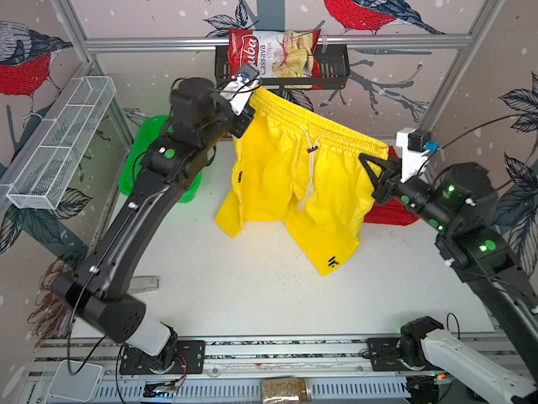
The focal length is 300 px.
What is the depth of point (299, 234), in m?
0.963
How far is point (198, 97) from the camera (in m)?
0.457
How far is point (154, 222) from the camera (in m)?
0.450
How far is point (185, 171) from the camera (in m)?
0.467
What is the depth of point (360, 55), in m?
0.997
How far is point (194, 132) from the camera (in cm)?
48.0
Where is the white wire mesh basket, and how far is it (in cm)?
(89, 97), 92.9 cm
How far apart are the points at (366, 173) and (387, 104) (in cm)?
65.5
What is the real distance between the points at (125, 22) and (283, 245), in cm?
82.9
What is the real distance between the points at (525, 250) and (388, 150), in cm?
54.5
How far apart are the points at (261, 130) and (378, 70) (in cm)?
55.6
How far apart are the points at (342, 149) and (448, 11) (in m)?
0.617
